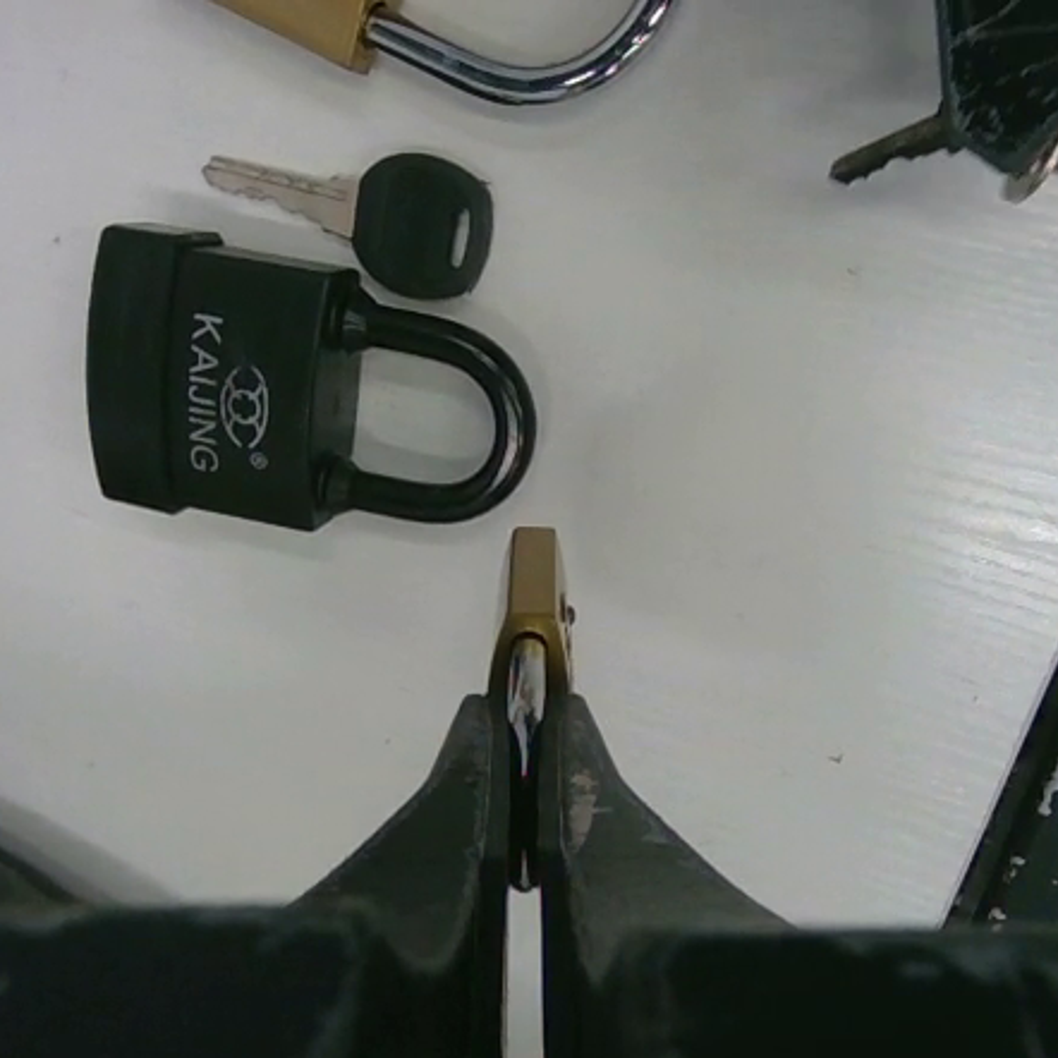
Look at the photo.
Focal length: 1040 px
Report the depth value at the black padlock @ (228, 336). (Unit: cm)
19.6 cm.
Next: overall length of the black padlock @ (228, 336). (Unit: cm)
8.8 cm.
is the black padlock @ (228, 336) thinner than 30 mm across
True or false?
False.
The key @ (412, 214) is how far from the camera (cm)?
19.8 cm.
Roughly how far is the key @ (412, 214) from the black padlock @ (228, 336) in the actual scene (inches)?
1.7 in.
